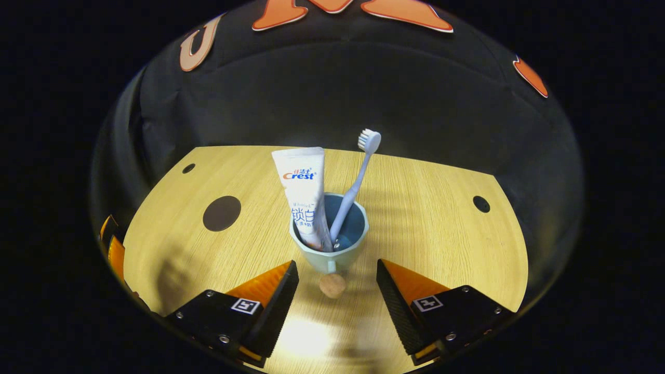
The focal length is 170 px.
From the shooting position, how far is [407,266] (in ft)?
0.694

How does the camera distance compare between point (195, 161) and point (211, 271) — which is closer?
point (211, 271)

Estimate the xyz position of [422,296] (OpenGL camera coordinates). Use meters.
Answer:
(0.054, -0.074, -0.072)

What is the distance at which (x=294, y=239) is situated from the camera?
149mm

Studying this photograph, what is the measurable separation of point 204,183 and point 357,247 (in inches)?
17.32

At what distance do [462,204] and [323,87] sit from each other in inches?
16.31

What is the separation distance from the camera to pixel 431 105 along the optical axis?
0.814 feet

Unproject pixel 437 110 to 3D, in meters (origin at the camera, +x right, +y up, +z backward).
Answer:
(0.210, 0.189, -0.253)

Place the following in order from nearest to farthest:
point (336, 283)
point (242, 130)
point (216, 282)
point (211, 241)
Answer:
1. point (336, 283)
2. point (216, 282)
3. point (211, 241)
4. point (242, 130)

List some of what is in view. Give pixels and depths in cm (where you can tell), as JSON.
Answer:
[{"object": "light toothbrush", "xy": [358, 176]}, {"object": "pale blue cup", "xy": [323, 262], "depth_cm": 15.0}, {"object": "white toothpaste tube", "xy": [304, 192]}, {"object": "coaster", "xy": [222, 213], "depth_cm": 28.4}, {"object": "small tan knob", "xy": [332, 285], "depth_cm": 11.4}, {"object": "desk", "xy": [426, 208], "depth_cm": 29.4}]

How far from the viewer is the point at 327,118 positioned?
352mm

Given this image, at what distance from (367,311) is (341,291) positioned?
0.110 meters

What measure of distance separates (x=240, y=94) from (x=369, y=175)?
0.406 m

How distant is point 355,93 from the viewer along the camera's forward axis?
277 millimetres

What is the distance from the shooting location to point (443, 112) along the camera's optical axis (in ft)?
0.827

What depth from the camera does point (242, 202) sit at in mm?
308

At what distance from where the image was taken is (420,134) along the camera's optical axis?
32.8 cm

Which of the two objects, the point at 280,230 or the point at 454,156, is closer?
the point at 280,230
